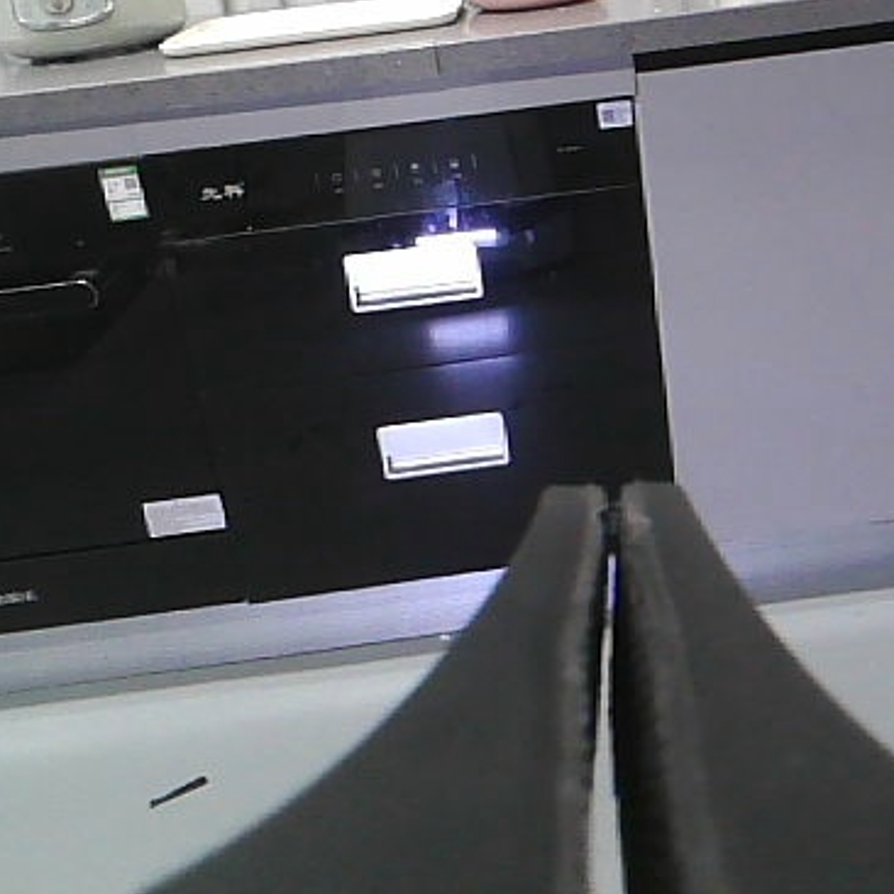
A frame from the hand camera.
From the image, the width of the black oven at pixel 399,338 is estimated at 0.576 m.
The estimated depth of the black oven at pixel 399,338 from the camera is 1.534 m.
